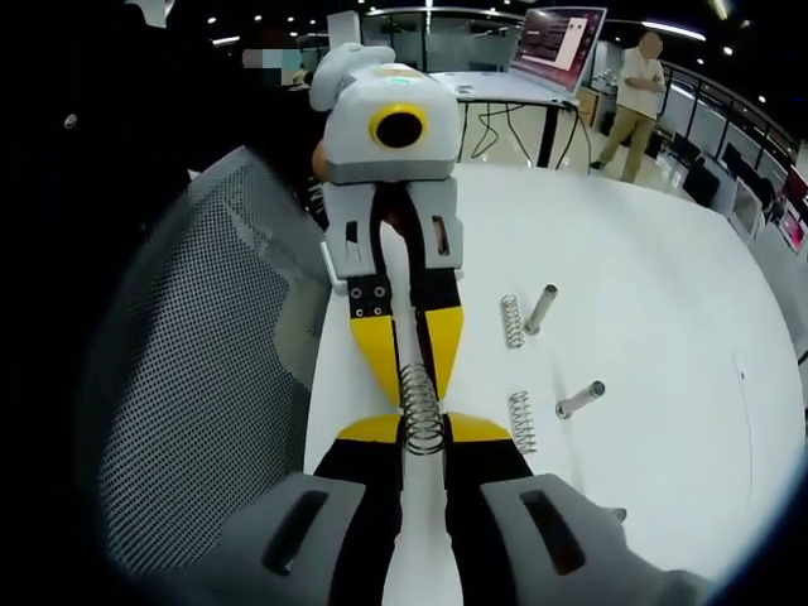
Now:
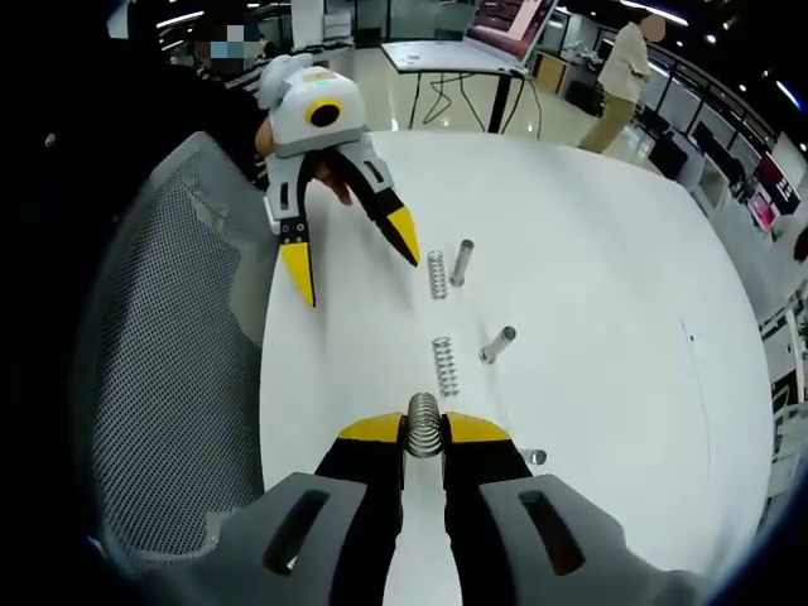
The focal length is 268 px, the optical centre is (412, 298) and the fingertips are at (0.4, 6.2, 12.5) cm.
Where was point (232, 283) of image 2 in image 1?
[279, 314]
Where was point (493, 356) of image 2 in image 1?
[569, 411]
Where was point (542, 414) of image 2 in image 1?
[616, 470]
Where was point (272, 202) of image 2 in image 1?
[332, 249]
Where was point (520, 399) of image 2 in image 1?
[596, 455]
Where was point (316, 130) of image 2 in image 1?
[388, 152]
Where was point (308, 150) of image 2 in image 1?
[377, 181]
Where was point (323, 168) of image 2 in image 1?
[392, 215]
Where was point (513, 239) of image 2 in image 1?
[584, 282]
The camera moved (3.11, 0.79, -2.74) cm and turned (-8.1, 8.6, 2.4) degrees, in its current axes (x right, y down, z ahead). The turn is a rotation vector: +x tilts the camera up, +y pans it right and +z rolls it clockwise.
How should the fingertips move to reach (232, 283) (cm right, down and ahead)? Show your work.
In image 1: (279, 314)
Lens distortion: too large to triangulate
Depth by eye ~ 24.0 cm
Right of the camera ~ -19.3 cm
Down from the camera ~ -1.6 cm
From the fingertips = (right, down, depth) - fingertips = (-19.3, -1.6, 24.0) - (0.4, 6.2, 12.5) = (-19.7, -7.8, 11.5) cm
Between the fingers? no
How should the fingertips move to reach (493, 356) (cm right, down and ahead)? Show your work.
In image 1: (569, 411)
Lens distortion: too large to triangulate
Depth by eye ~ 22.4 cm
Right of the camera ~ 7.0 cm
Down from the camera ~ 5.1 cm
From the fingertips = (right, down, depth) - fingertips = (7.0, 5.1, 22.4) - (0.4, 6.2, 12.5) = (6.6, -1.1, 9.9) cm
Between the fingers? no
